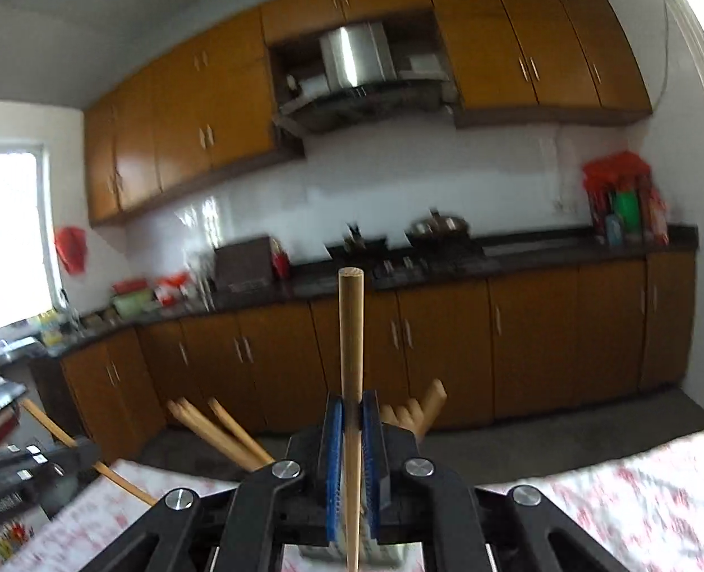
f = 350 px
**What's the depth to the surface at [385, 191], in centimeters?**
The surface at [385, 191] sits about 188.8 centimeters away.

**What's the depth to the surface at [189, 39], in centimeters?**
The surface at [189, 39] sits about 157.3 centimeters away.

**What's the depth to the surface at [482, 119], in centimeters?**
The surface at [482, 119] sits about 155.5 centimeters away.

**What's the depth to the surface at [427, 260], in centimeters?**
The surface at [427, 260] sits about 158.4 centimeters away.

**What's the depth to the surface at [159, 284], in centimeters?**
The surface at [159, 284] sits about 219.6 centimeters away.

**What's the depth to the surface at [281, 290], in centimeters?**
The surface at [281, 290] sits about 168.9 centimeters away.

